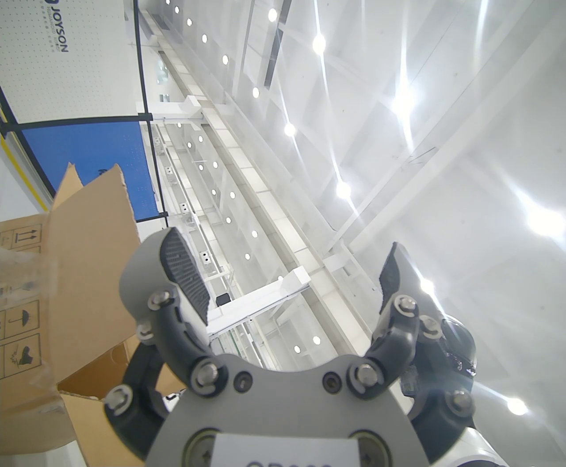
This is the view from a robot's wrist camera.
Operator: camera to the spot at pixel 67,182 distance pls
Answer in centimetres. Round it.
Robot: 32cm
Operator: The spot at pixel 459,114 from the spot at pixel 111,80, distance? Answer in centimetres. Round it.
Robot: 328cm
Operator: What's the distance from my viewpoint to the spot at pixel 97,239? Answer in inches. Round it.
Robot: 9in
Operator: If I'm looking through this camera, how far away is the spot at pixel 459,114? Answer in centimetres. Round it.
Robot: 209cm
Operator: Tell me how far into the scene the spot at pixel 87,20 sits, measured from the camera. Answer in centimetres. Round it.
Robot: 128cm
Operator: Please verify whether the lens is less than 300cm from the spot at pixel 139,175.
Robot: Yes
